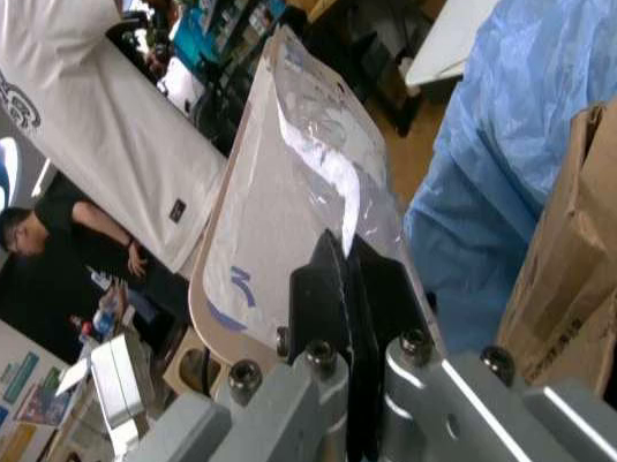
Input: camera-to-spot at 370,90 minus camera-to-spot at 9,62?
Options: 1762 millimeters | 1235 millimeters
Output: 1235 millimeters
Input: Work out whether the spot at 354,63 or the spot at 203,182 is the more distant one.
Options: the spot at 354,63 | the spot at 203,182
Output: the spot at 354,63
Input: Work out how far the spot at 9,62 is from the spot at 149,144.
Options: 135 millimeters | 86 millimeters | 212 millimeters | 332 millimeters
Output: 332 millimeters
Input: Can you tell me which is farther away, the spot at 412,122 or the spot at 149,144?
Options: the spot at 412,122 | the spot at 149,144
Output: the spot at 412,122
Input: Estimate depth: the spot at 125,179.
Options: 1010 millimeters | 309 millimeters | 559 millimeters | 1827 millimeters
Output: 1010 millimeters
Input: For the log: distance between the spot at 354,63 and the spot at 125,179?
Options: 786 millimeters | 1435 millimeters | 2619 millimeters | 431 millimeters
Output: 1435 millimeters
